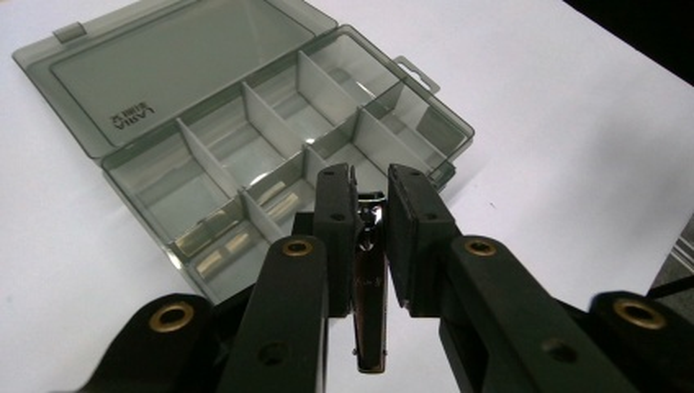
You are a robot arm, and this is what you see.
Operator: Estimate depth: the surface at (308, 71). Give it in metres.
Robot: 0.257
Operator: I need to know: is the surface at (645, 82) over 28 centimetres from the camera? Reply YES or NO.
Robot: YES
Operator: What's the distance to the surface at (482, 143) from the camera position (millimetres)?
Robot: 294
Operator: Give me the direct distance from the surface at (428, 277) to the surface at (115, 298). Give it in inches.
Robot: 7.8
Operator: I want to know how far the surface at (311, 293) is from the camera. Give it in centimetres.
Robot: 6.0
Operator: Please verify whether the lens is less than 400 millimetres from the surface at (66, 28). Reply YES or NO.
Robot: YES
